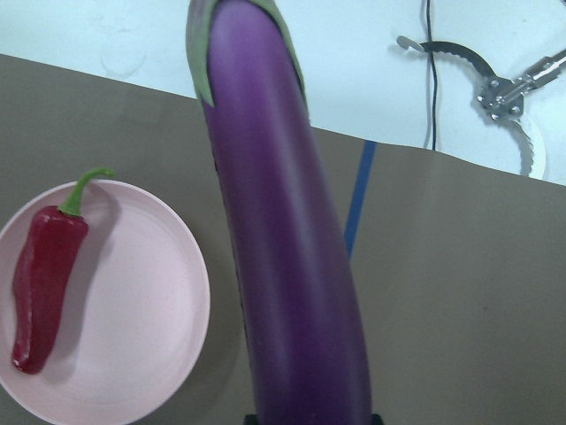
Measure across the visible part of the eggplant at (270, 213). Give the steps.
Real size ≈ 2.8 cm
Edge pixels: (228, 222), (333, 202)
Size in pixels = √((333 − 228)² + (222 − 202)²) = 107 px
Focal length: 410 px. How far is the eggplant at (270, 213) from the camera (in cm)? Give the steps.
Depth = focal length × real size ÷ size in pixels = 410 × 2.8 ÷ 107 = 10.7 cm
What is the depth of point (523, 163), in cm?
43.8
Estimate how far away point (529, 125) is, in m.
0.438
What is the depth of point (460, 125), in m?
0.453
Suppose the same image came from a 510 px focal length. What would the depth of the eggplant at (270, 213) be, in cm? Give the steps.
Depth = focal length × real size ÷ size in pixels = 510 × 2.8 ÷ 107 = 13.3 cm
